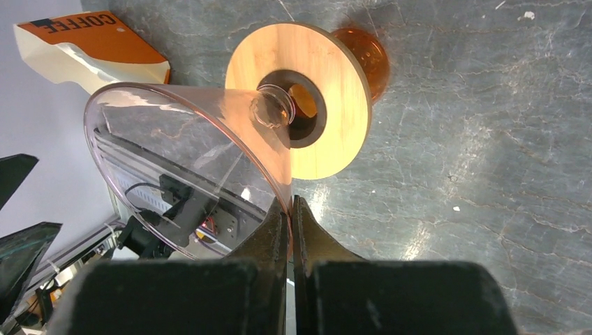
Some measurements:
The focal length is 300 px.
<question>I need to know if the surface at column 24, row 144 is closer than 300 millimetres to the camera. (Y/N)</question>
<answer>N</answer>
<question>Checking: how far is the surface at column 513, row 144 from my camera right now? Tell me briefly.</question>
<answer>Along the camera's viewing axis, the surface at column 513, row 144 is 292 millimetres out.</answer>
<question>I'm checking: the dripper at column 339, row 91 further than 80 millimetres from the camera? (Y/N)</question>
<answer>Y</answer>
<question>Distance of the surface at column 64, row 254 from camera < 2000 millimetres? (Y/N)</question>
<answer>Y</answer>
<question>In this photo, does the surface at column 24, row 39 lie less than 160 millimetres from the point the shot was taken from? (Y/N)</question>
<answer>N</answer>
